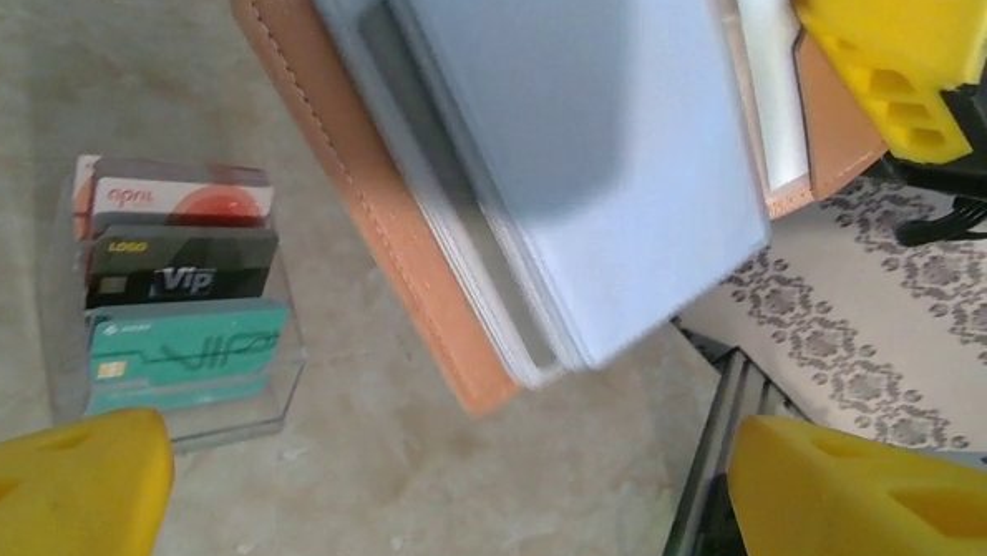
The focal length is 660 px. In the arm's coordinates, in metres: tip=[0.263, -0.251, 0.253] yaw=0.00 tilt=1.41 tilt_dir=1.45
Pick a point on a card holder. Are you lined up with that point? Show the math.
Card holder: at (573, 87)
Spot straight below the gripper: below the picture
Offset right in the picture ≈ 0.003 m
Offset up in the picture ≈ 0.057 m
Picture right, in the arm's axes = (cos(yaw), sin(yaw)) = (cos(0.00), sin(0.00)) = (1.000, 0.000)
Picture up, in the arm's axes = (-sin(yaw), cos(yaw)) = (0.000, 1.000)
Move = offset right * picture right + offset up * picture up = 0.003 * (1.000, 0.000) + 0.057 * (0.000, 1.000) = (0.003, 0.057) m
New position = tip + move = (0.263, -0.251) + (0.003, 0.057) = (0.266, -0.194) m
Length of the move = sqrt(0.003^2 + 0.057^2) = 0.057 m
Lined up (within 0.02 m)? 0.057 >= 0.02, so no
